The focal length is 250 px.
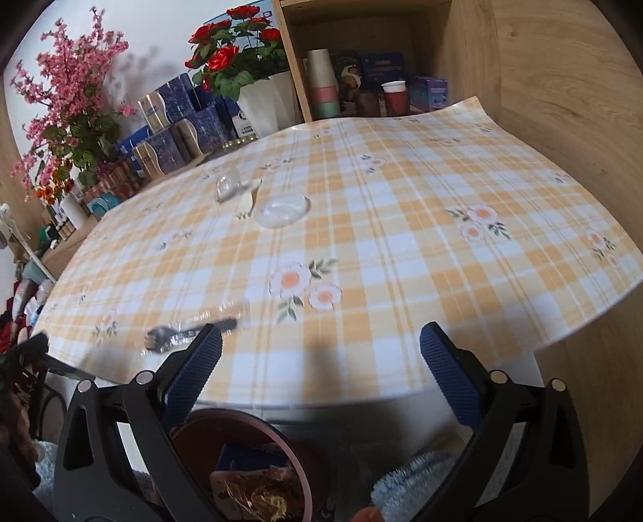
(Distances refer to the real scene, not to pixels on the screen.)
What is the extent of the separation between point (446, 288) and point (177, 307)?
25.1 centimetres

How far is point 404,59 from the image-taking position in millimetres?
621

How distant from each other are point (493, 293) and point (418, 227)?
3.85 inches

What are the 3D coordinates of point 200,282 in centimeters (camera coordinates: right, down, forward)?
(-12.8, 2.7, 23.8)

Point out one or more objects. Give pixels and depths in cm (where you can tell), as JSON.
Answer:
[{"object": "small pale utensil", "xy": [247, 200], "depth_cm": 33.6}, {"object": "clear plastic lid", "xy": [283, 209]}, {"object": "clear sleeve", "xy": [189, 333]}]

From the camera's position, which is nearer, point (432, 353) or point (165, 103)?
point (432, 353)

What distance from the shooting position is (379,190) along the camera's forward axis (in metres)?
0.287

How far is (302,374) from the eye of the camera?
152 millimetres

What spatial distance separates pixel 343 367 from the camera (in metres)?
0.150

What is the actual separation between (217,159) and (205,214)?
0.293 meters

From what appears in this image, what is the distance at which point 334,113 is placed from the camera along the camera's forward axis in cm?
55.8

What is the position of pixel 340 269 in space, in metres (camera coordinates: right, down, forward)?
(0.016, 0.010, 0.212)

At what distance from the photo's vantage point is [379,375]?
14.1 cm

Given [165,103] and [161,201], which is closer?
[161,201]

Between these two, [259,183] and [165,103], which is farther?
[165,103]

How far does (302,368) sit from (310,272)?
0.087 metres

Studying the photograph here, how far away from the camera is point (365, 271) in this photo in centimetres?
20.4

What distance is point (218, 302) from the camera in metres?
0.213
